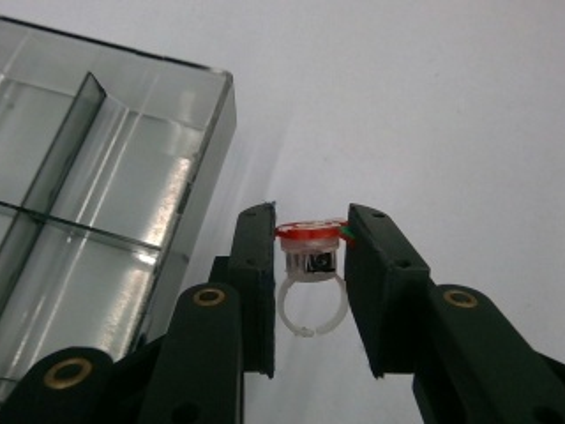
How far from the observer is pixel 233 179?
6.67 inches

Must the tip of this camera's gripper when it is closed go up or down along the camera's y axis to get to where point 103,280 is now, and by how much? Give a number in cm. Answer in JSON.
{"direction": "down", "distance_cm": 2.0}

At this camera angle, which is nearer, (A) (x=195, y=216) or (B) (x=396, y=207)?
(A) (x=195, y=216)

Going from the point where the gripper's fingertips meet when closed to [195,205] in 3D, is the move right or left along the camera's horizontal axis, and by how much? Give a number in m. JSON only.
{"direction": "left", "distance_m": 0.038}

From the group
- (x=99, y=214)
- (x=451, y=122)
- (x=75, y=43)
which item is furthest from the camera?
(x=451, y=122)

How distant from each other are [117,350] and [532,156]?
0.652ft

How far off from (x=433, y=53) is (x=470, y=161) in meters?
0.059

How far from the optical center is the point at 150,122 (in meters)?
0.172

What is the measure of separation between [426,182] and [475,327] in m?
0.119

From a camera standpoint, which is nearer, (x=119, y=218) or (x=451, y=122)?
(x=119, y=218)

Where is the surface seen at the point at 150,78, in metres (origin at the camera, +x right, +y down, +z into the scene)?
(-0.050, -0.051, 0.144)

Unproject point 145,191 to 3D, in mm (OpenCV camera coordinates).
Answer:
(-59, -9, 164)

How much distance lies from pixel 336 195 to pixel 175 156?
0.073 m

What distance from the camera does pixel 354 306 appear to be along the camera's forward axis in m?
0.095

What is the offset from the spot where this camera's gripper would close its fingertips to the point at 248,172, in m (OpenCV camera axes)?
(-0.023, -0.025, 0.057)

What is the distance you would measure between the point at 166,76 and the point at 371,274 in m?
0.105

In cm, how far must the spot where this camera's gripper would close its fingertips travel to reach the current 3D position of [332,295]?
5.2

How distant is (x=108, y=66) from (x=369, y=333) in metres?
0.132

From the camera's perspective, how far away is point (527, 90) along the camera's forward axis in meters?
0.188

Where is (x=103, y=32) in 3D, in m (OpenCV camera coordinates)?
(-0.089, -0.089, 0.189)

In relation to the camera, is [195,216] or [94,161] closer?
[195,216]

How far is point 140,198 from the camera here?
0.163m

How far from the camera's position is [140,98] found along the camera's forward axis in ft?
0.527

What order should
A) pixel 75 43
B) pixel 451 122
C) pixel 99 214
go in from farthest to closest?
pixel 451 122
pixel 99 214
pixel 75 43

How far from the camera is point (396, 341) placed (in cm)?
7.7

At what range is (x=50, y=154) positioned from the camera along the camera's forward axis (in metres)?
0.144

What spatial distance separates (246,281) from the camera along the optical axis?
0.246 ft
